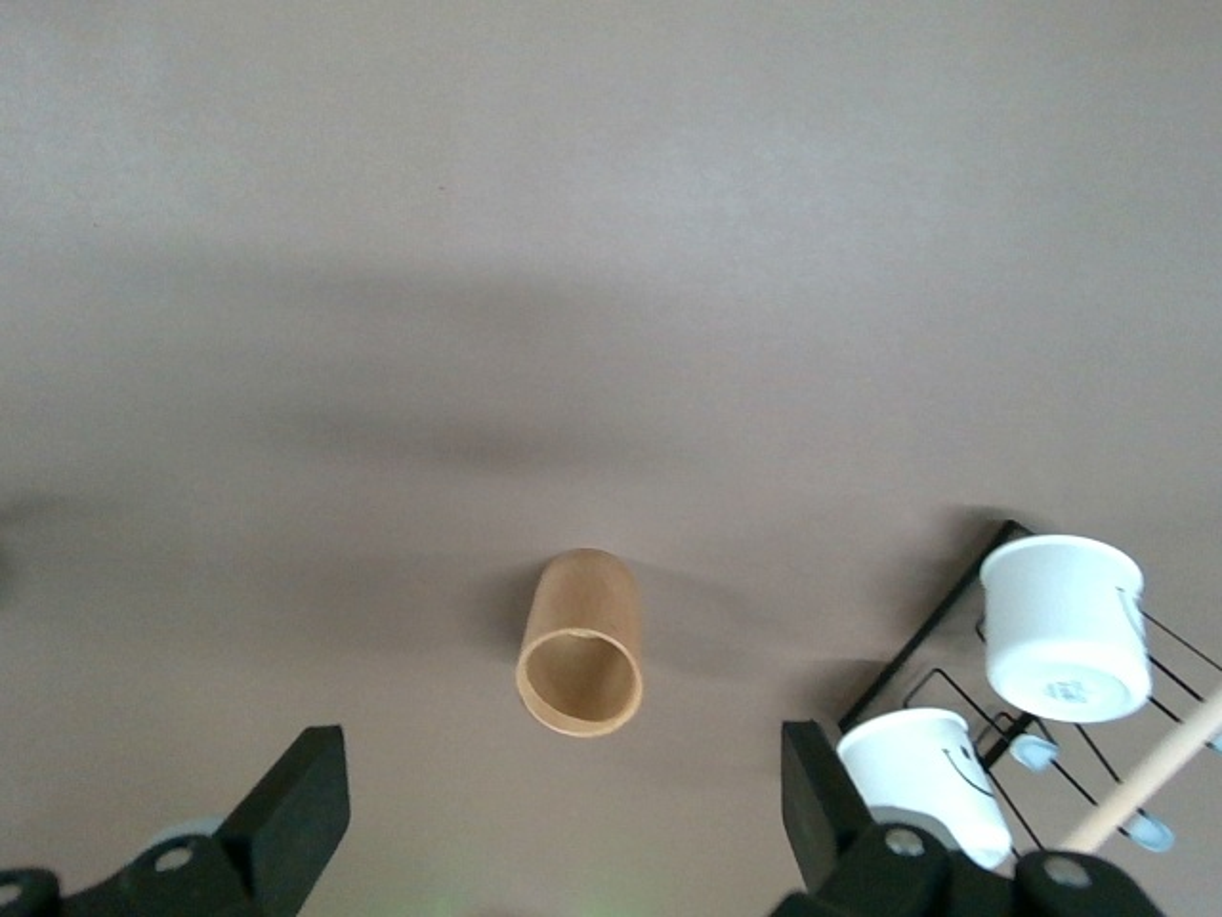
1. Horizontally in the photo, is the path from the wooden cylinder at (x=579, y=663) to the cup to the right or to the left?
right
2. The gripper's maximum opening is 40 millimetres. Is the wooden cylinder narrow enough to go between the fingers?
no
